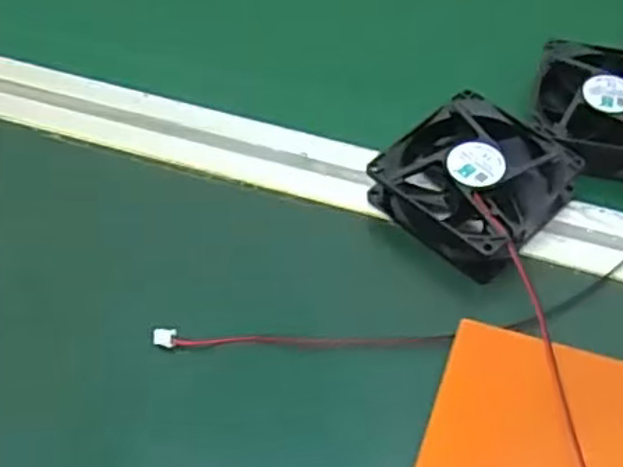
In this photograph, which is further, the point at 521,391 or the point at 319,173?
the point at 319,173

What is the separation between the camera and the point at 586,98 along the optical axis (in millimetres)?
406

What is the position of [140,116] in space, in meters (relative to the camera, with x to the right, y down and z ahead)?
(-0.093, -0.065, 0.455)

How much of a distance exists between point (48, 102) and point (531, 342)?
30.2cm

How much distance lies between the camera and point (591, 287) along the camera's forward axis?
0.361 metres

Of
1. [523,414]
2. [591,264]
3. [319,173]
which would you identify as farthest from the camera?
[319,173]

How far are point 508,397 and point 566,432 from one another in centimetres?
2.7

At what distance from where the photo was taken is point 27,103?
0.464m

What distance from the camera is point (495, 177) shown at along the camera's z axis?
37.3cm

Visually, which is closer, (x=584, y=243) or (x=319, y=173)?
(x=584, y=243)

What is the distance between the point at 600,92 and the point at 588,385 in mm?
179

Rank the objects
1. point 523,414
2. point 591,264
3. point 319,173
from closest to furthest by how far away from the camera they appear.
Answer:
point 523,414, point 591,264, point 319,173

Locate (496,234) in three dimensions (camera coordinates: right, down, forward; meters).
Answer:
(0.087, 0.001, 0.352)

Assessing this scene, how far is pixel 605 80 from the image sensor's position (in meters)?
0.411

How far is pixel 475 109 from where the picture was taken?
1.320 ft

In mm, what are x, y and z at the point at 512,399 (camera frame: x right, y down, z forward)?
(80, 66, 300)

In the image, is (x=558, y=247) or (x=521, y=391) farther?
(x=558, y=247)

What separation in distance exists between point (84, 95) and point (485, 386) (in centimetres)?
28.9

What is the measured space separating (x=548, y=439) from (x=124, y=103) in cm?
29.8

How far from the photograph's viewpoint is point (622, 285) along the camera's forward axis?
359mm

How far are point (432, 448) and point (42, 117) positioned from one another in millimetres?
291

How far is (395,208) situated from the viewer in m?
0.389

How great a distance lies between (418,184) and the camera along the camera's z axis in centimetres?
40.7
